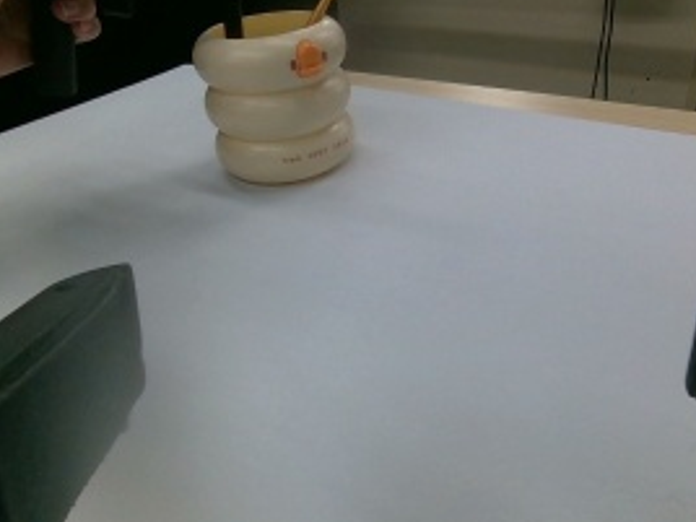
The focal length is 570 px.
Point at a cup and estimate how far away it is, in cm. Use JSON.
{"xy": [273, 76], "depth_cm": 34.6}
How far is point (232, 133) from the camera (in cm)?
37.7
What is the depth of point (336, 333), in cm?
25.8
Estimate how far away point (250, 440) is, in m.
0.213
